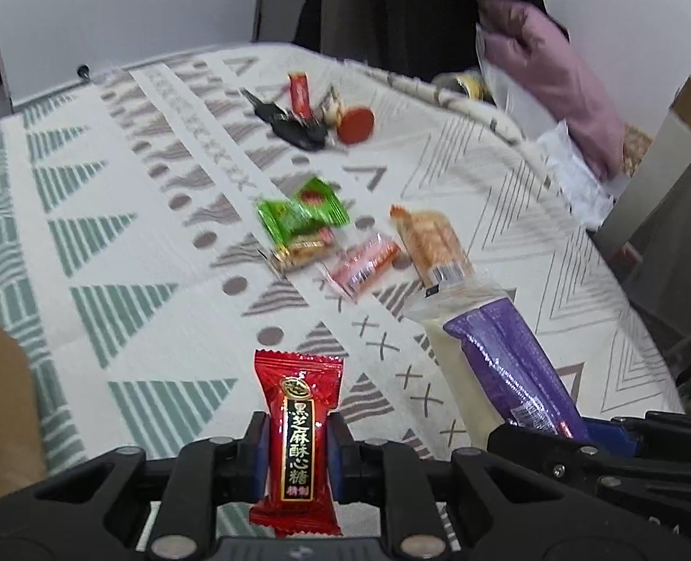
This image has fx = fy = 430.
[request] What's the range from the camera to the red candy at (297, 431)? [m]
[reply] 0.139 m
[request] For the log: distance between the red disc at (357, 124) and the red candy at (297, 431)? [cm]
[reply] 34.3 cm
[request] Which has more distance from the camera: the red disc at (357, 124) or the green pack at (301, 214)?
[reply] The red disc
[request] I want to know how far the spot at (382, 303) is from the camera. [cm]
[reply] 30.6 cm
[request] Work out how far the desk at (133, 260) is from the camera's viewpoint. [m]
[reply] 0.283 m
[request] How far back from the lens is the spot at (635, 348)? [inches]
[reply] 12.3 in
